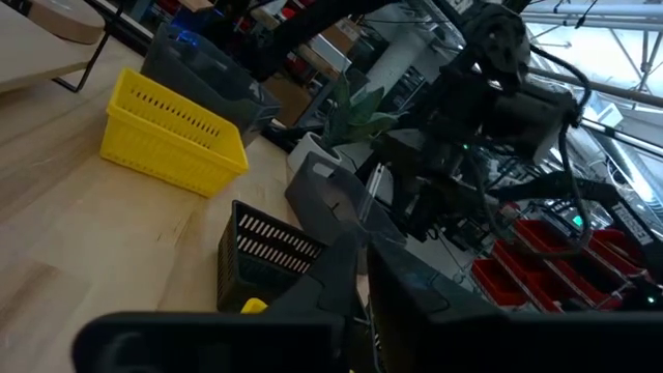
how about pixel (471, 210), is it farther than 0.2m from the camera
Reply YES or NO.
YES
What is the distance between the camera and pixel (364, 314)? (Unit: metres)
That's 0.352m.
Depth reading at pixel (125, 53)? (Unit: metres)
Close to 0.591m.
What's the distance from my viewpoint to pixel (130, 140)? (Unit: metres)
That's 0.338m.
